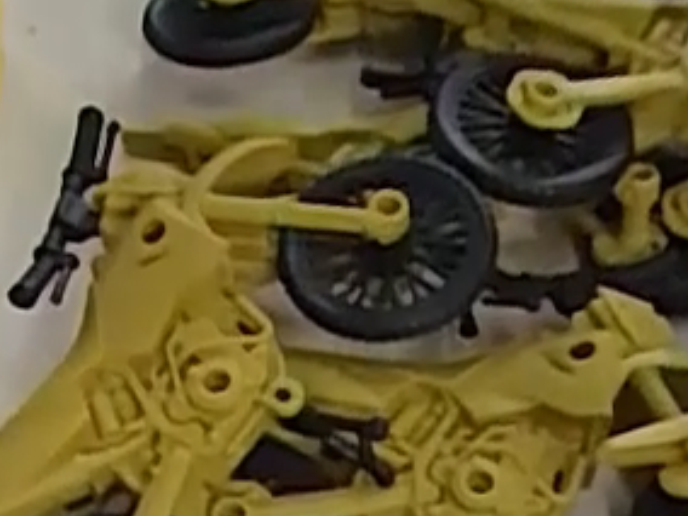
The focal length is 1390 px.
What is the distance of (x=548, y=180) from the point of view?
0.255 m

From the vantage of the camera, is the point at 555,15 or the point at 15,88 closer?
the point at 555,15

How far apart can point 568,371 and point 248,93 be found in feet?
0.357

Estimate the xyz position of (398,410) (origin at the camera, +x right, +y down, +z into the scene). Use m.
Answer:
(0.009, 0.027, 0.242)

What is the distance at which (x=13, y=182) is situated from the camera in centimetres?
37.4

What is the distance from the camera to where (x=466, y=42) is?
30.2cm

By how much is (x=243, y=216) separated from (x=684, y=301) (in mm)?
93

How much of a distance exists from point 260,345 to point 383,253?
34mm

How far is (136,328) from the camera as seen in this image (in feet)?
0.759

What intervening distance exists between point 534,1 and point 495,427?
8.9 cm

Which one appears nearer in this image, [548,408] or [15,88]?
[548,408]

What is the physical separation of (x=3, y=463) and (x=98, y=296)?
0.119ft

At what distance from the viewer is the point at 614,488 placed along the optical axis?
25.2 cm

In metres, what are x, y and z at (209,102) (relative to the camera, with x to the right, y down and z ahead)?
(-0.031, -0.035, 0.319)

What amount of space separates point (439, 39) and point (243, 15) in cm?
4.5

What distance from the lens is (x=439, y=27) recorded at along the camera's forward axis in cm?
30.8

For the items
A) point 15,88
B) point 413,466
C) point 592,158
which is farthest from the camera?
point 15,88

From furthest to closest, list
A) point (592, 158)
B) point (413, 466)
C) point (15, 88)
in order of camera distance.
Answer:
1. point (15, 88)
2. point (592, 158)
3. point (413, 466)

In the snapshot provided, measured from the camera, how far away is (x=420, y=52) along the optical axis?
0.322 meters

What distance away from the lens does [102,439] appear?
22.0 centimetres

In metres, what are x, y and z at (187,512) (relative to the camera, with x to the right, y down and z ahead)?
(-0.025, 0.041, 0.222)

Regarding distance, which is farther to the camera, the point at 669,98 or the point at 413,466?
the point at 669,98

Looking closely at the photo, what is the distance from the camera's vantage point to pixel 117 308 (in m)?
0.235
